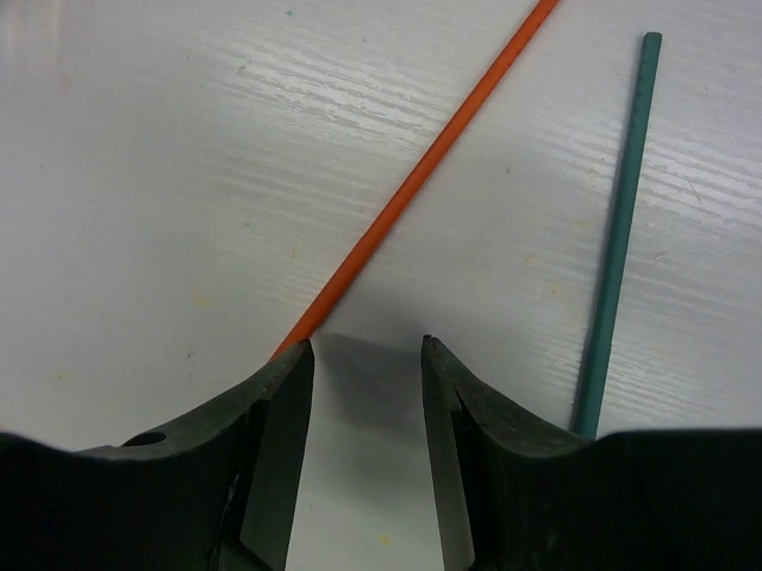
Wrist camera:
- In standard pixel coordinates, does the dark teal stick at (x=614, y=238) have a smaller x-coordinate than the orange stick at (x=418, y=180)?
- No.
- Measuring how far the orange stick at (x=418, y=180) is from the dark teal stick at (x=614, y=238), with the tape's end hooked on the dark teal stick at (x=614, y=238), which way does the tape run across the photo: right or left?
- Left.
